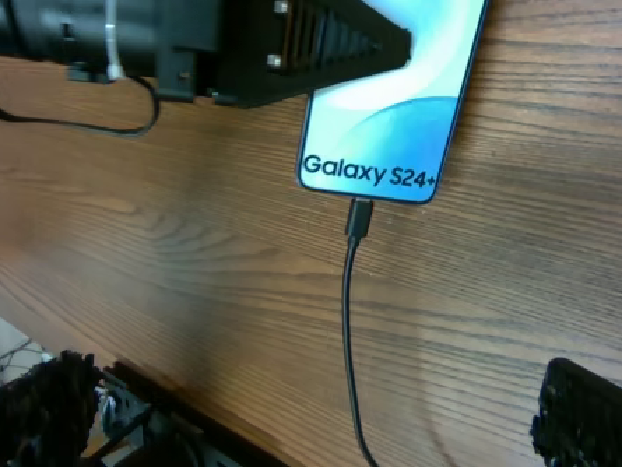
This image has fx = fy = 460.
Gripper-view vertical move to the phone ... Up
